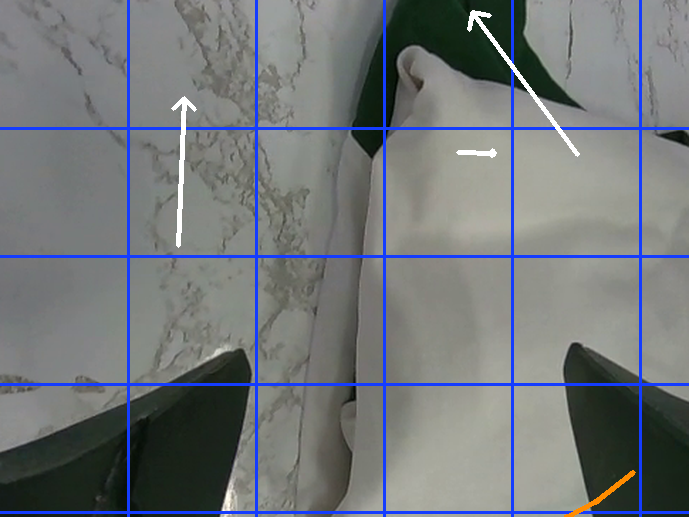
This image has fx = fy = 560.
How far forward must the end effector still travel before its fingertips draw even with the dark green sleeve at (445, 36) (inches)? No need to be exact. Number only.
5

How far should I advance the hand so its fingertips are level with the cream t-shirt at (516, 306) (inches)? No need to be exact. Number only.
2

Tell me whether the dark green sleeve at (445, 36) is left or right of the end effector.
right

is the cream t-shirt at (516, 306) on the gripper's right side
Yes

